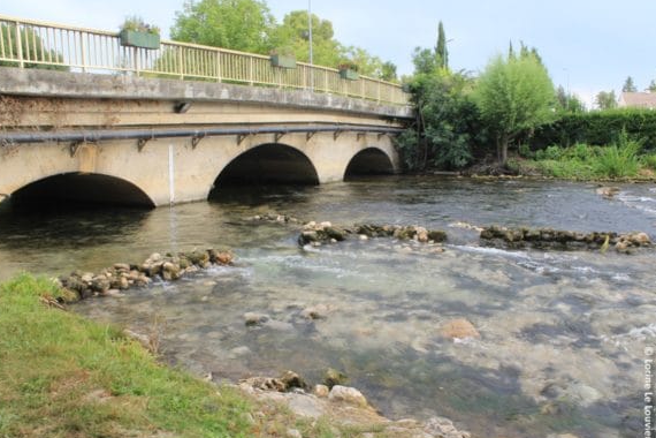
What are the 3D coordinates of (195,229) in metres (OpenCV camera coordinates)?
(-2.97, 0.24, 13.05)

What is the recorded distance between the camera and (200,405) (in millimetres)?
4163

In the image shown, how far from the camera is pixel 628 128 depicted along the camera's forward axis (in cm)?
2883

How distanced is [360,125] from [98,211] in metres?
13.2

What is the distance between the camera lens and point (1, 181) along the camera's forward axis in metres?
11.1

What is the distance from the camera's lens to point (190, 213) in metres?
15.1

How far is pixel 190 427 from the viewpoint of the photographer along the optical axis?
3.75m

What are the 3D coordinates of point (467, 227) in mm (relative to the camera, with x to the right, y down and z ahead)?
(3314, 205, 13867)

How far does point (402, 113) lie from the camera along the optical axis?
1167 inches

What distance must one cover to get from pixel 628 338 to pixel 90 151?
1108 centimetres

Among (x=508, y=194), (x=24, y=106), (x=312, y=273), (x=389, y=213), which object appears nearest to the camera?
(x=312, y=273)

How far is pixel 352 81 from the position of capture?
25.2m

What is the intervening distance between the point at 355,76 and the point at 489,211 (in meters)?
10.6

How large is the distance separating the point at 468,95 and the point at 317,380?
25907mm

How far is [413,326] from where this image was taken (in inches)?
278

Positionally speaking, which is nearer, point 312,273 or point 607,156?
point 312,273

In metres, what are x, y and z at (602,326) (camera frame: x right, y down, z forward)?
(3.32, 1.30, 7.07)

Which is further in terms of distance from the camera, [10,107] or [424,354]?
[10,107]

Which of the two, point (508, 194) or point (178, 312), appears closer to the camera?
point (178, 312)

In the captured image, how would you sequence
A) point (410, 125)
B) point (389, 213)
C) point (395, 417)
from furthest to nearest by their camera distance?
point (410, 125) → point (389, 213) → point (395, 417)

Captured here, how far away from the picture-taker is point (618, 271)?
32.1 ft

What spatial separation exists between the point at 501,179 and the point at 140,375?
78.7 feet

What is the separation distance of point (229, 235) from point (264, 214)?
9.35ft
